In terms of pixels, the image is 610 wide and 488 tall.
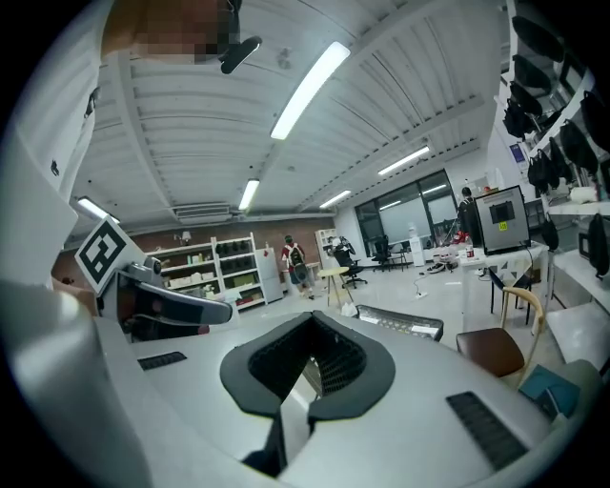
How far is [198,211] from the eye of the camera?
3025 millimetres

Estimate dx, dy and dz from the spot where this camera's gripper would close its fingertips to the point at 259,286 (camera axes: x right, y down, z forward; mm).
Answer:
(-1327, 1118, 3520)

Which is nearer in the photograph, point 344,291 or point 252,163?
point 252,163

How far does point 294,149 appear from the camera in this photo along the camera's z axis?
2.201 metres

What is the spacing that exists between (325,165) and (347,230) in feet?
10.523

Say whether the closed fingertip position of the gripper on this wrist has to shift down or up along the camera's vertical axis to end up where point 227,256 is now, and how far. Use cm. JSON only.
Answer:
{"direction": "down", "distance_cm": 29.9}

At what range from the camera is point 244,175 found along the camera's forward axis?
8.548ft

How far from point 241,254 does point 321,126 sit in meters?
3.227

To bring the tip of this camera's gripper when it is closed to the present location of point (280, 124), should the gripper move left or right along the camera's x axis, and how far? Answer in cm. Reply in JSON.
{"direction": "left", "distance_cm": 30.4}

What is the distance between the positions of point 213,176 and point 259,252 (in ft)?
6.971

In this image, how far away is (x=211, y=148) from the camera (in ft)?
5.399

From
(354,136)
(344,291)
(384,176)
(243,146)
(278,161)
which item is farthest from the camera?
(384,176)

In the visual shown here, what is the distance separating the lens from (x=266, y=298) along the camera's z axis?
3582 mm

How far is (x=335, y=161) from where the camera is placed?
2.812 metres

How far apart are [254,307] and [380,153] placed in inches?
186.24

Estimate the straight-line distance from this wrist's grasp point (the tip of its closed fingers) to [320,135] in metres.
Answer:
2.599

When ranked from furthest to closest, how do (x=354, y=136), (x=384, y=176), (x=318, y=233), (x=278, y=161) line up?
1. (x=318, y=233)
2. (x=384, y=176)
3. (x=278, y=161)
4. (x=354, y=136)

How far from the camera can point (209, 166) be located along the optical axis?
1996 millimetres

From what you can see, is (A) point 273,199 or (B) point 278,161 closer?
(B) point 278,161

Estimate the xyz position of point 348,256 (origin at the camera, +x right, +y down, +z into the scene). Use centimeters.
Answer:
(107.0, 39.5, 388.4)

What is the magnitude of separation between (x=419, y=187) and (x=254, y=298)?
5.737 metres

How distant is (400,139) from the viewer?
2118 mm

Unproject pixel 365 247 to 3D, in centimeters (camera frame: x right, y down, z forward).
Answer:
(212.0, 17.9, 524.7)

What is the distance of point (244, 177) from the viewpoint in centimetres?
265.3

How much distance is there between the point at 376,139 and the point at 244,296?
4667 millimetres

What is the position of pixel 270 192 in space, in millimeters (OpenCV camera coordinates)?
(-1021, -1309, 3525)

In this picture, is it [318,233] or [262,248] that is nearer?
[262,248]
